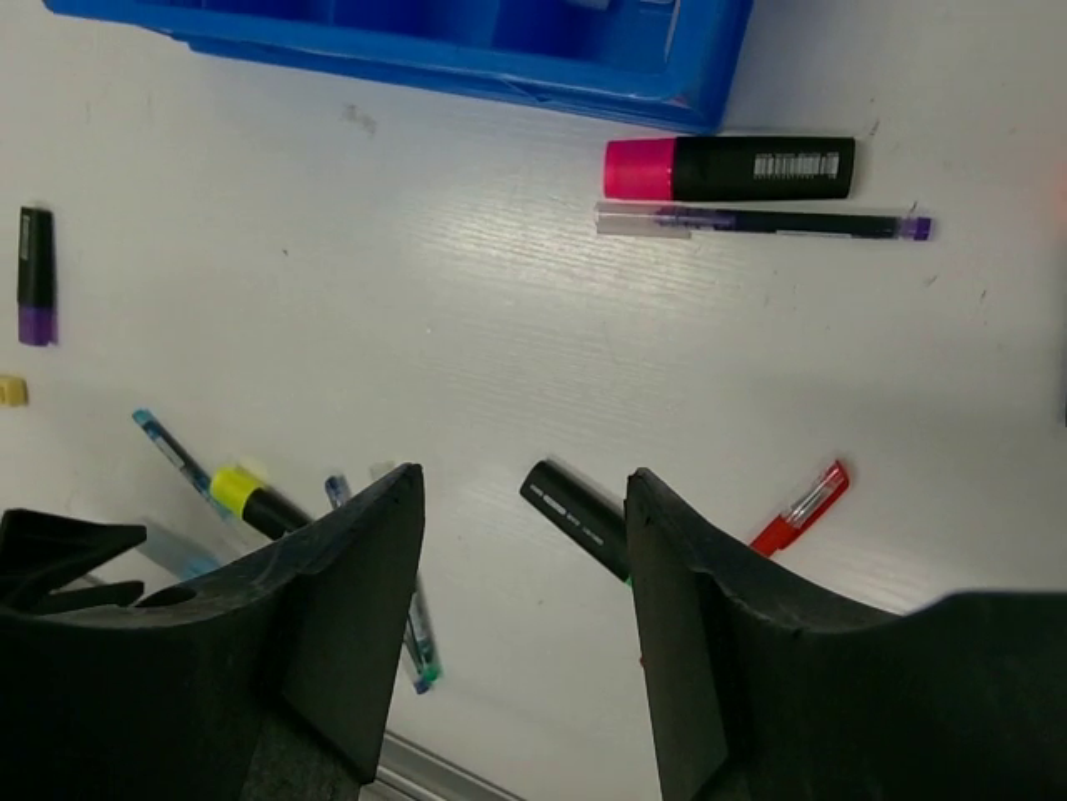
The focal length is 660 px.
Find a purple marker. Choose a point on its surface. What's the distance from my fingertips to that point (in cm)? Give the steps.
Where the fingertips would meet: pixel (522, 480), depth: about 14.9 cm
Purple marker: pixel (35, 224), depth: about 48.6 cm
Ahead = object depth - fingertip depth = 48.6 - 14.9 = 33.7 cm
Right of the fingertips: about -37.9 cm
Down from the fingertips: about -14.8 cm
Distance = sqrt(ahead^2 + right^2 + down^2) = sqrt(33.7^2 + (-37.9)^2 + (-14.8)^2) = 52.8 cm
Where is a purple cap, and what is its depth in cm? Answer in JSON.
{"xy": [35, 321], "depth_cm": 50.3}
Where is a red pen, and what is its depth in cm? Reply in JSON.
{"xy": [809, 508], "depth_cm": 29.6}
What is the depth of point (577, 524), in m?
0.34
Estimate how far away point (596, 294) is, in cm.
32.6
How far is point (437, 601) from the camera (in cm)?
40.2
